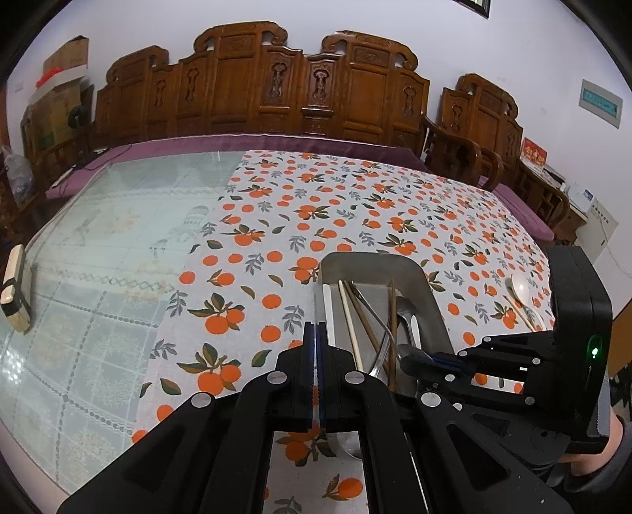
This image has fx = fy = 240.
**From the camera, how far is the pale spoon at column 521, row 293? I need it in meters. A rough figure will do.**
0.32 m

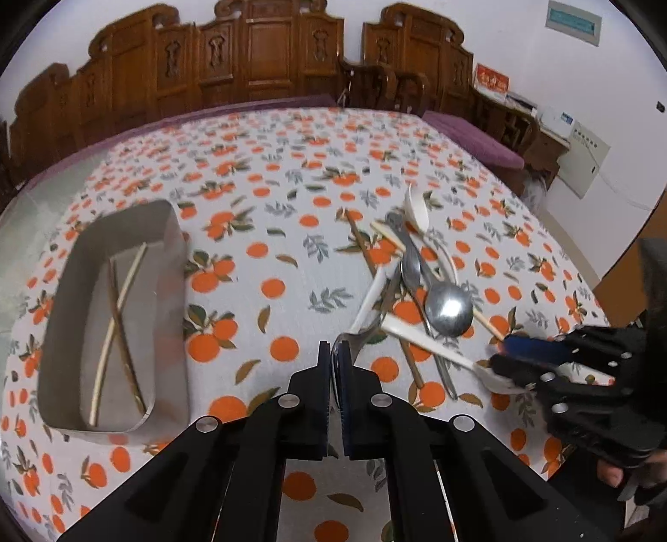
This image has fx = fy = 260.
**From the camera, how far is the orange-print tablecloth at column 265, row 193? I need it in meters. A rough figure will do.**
0.31 m

